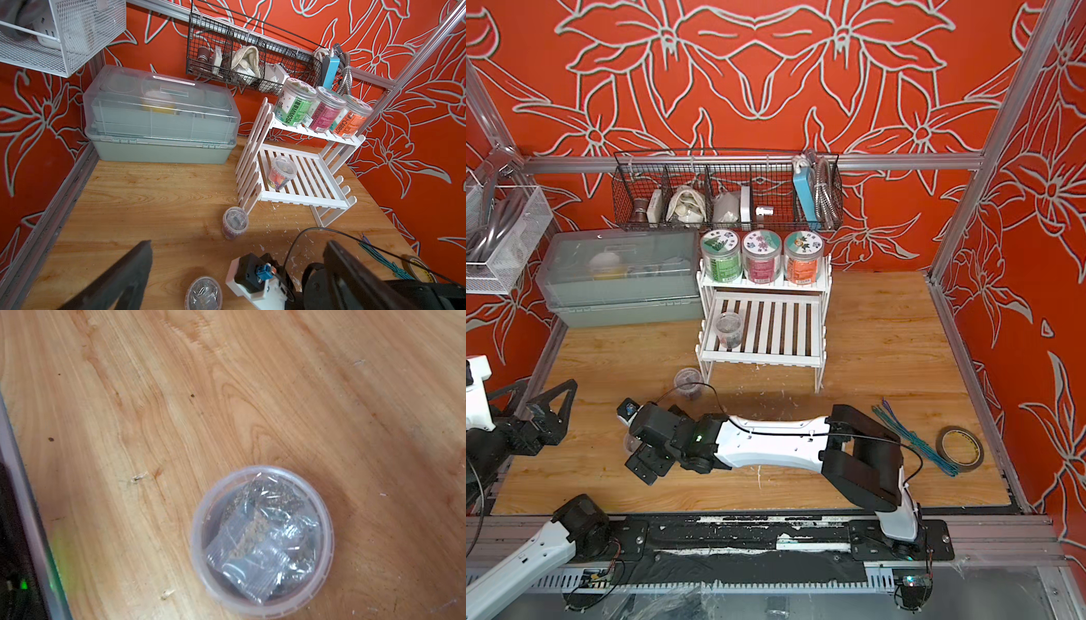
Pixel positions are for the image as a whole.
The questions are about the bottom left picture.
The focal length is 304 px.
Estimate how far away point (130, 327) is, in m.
0.270
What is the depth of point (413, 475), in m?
0.217
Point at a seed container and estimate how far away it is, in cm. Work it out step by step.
Location: (261, 542)
Edge pixels: (224, 478), (301, 607)
Span in the image = sqrt((301 - 224)**2 + (607 - 478)**2) = 150 px
Real span ~ 6.7 cm
Distance from the camera = focal length * real span / span in the image = 304 * 6.7 / 150 = 13.6 cm
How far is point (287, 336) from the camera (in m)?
0.259
